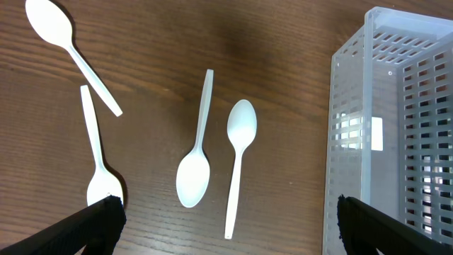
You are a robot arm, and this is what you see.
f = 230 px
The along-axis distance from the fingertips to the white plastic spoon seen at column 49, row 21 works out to 23.2 cm.
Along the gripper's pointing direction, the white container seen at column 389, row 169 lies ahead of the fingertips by 18.2 cm.
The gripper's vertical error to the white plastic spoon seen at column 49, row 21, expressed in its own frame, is 6.7 cm up.
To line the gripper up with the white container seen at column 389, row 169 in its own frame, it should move 21.8 cm right and 11.4 cm down.
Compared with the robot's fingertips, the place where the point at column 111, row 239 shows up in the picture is lower.
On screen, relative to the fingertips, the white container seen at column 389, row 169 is higher.
